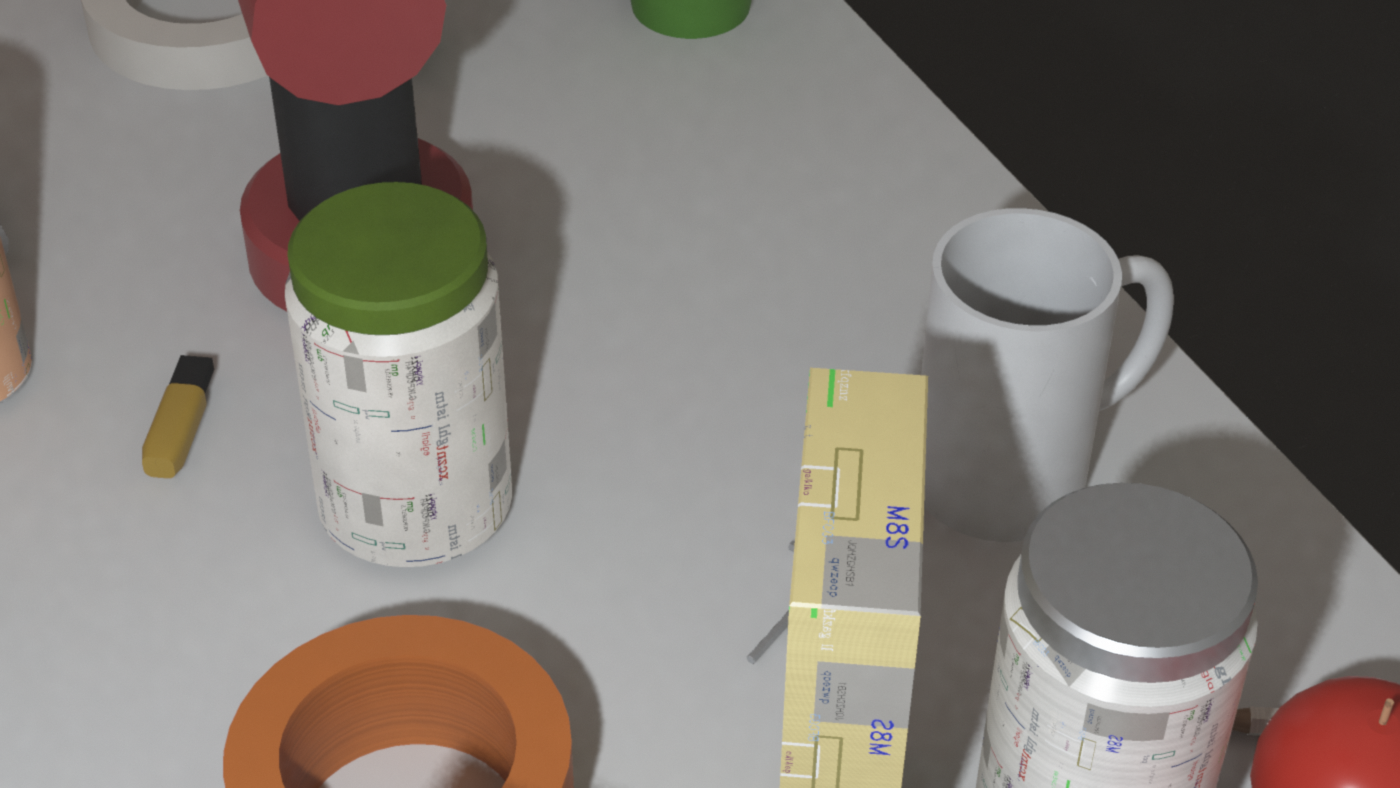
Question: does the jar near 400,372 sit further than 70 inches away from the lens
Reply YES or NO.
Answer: NO

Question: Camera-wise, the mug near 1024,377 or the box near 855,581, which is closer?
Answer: the box

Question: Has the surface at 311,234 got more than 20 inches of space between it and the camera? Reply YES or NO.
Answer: YES

